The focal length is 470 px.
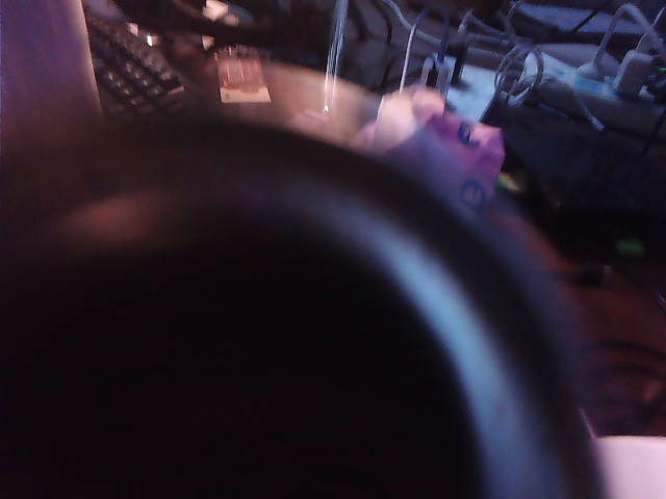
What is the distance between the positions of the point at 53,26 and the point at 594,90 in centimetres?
58.8

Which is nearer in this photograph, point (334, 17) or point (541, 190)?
point (541, 190)

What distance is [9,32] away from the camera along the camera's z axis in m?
0.220

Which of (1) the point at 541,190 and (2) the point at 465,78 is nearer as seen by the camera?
(1) the point at 541,190

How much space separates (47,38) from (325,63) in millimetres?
435

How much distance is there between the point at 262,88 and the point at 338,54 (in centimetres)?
11.5

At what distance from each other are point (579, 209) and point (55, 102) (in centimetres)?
35.4

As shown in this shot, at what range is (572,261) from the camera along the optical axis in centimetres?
36.3

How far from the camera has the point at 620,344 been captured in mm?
299

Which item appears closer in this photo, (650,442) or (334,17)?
(650,442)

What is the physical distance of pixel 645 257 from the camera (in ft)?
1.235

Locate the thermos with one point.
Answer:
(209, 344)

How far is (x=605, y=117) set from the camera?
0.586 metres

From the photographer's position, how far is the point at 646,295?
1.120ft

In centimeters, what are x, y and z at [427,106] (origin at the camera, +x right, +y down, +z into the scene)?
(5.6, -9.1, 30.3)

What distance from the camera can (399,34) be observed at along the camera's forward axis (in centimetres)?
77.5

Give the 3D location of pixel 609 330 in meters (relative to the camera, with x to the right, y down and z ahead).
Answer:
(0.176, 0.053, 0.310)

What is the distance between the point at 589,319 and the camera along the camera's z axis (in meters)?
0.315
